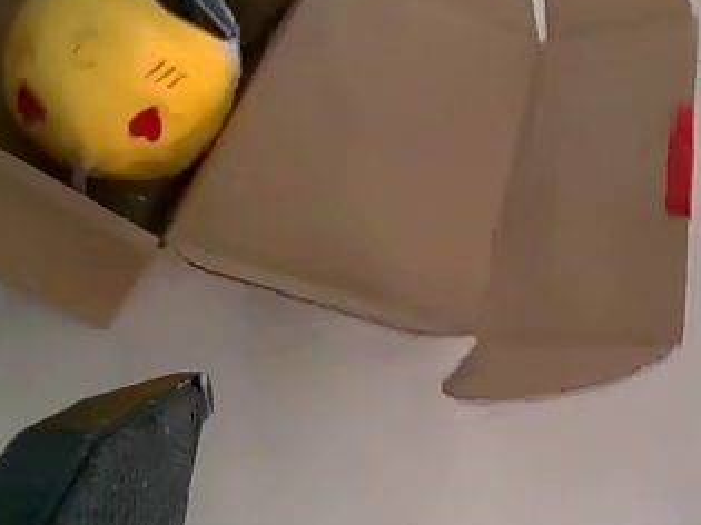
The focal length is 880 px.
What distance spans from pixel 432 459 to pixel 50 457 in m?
0.210

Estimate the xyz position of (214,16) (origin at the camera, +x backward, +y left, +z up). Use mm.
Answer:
(-268, 39, 71)

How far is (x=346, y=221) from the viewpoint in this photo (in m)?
0.274

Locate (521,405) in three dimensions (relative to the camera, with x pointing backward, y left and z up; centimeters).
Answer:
(-28.6, -5.7, -4.8)

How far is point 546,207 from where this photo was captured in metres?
0.284

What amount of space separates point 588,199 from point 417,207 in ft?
0.182

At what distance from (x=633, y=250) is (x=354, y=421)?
0.102m

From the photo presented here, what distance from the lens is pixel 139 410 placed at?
8.5 cm

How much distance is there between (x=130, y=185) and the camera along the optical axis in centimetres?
29.0

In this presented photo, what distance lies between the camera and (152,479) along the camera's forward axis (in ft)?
0.282

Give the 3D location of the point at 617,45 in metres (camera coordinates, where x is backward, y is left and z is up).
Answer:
(-0.312, -0.096, 0.079)

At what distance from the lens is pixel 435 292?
272mm

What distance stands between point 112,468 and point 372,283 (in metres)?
0.192

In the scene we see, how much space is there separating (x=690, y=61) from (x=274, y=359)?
0.563 ft

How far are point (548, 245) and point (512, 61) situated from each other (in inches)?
3.36

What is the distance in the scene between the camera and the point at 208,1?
0.264m

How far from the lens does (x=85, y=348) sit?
0.284m

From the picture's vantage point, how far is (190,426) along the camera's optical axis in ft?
0.328
